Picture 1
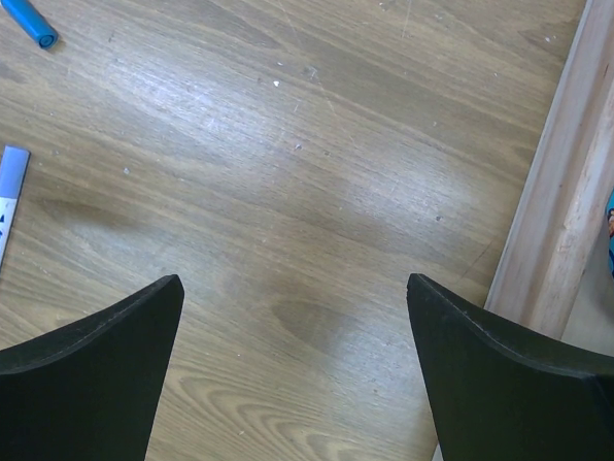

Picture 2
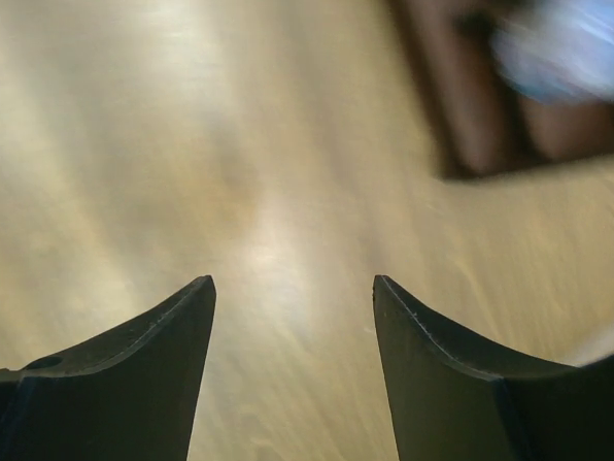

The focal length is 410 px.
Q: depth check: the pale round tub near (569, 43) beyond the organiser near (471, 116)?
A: No.
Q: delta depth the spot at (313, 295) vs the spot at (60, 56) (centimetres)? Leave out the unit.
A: 7.0
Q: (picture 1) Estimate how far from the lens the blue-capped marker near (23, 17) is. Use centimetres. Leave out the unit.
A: 22.7
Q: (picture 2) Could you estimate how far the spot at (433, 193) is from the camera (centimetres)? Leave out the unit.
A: 33.1
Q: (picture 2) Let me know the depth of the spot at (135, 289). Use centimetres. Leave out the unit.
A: 28.4
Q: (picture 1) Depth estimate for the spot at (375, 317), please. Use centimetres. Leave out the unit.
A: 24.1
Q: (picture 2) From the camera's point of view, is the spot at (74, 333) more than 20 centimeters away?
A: Yes.
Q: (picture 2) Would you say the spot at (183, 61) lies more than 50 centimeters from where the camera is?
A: No.
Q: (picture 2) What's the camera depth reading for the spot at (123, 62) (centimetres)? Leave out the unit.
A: 25.9
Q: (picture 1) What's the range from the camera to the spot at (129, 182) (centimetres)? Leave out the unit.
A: 24.2
